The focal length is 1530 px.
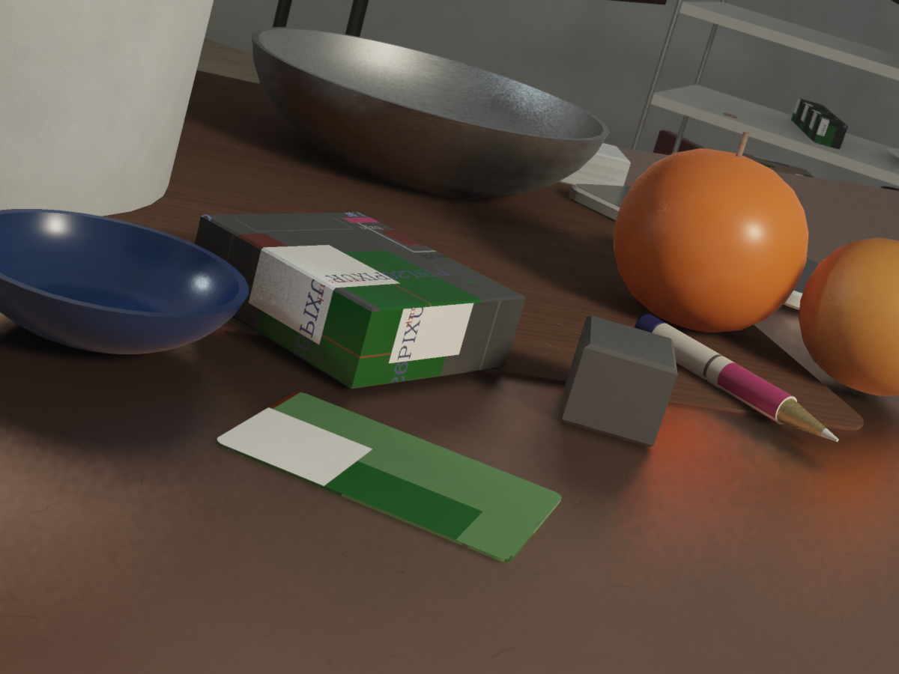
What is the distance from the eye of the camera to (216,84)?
85.1cm

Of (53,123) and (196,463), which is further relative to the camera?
(53,123)

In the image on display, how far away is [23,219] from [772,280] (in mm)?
290

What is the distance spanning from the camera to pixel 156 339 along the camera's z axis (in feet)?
1.404

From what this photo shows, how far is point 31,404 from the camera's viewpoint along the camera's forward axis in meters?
0.401

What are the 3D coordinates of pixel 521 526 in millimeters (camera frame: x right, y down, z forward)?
(19, 51, 410)

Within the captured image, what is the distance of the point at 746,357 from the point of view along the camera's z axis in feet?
2.031

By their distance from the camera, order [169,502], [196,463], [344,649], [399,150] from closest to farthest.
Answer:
1. [344,649]
2. [169,502]
3. [196,463]
4. [399,150]

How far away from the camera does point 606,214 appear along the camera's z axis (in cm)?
79.3

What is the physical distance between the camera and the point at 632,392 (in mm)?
489

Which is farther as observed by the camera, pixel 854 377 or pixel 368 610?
pixel 854 377

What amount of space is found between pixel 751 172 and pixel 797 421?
116 mm

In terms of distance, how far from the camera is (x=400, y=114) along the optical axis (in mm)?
674

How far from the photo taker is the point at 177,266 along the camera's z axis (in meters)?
0.487

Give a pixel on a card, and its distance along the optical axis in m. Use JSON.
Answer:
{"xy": [395, 474], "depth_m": 0.419}

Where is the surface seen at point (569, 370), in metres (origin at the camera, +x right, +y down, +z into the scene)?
(0.041, 0.011, 0.525)

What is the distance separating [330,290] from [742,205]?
199 mm
